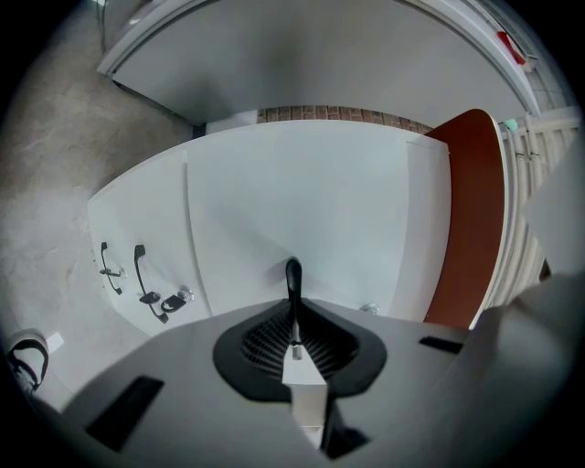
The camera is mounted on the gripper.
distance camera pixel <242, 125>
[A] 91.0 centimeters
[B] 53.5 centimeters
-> B
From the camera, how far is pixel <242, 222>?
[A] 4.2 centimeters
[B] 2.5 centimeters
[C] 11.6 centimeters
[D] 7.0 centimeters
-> C
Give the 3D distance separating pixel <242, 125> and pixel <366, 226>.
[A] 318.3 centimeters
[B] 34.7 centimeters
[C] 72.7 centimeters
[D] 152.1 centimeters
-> C
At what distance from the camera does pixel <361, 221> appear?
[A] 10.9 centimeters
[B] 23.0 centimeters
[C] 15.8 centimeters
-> A
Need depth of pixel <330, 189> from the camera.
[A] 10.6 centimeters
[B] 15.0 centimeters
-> A
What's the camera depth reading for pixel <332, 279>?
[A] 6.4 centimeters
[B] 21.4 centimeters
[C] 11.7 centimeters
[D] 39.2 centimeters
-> C
